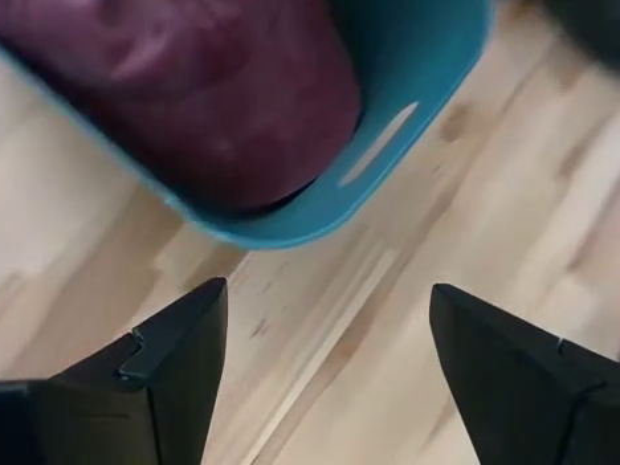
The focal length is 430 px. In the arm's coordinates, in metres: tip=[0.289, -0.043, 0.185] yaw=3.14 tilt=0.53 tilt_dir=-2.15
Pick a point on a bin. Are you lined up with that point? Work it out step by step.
Bin: at (164, 80)
Where the gripper would land: (237, 283)
Error right in the image ≈ -0.047 m
Error up in the image ≈ 0.097 m
Image right, in the arm's axes = (cos(yaw), sin(yaw)) = (cos(3.14), sin(3.14)) = (-1.000, 0.002)
Image up, in the arm's axes = (-sin(yaw), cos(yaw)) = (-0.002, -1.000)
Move = error right × image right + error up × image up = -0.047 × (-1.000, 0.002) + 0.097 × (-0.002, -1.000) = (0.047, -0.097) m
Goal = tip + move = (0.289, -0.043) + (0.047, -0.097) = (0.336, -0.140) m
Distance to move = √(0.047² + (-0.097)²) = 0.108 m
Lined up (within 0.02 m)? 0.108 ≥ 0.02, so no
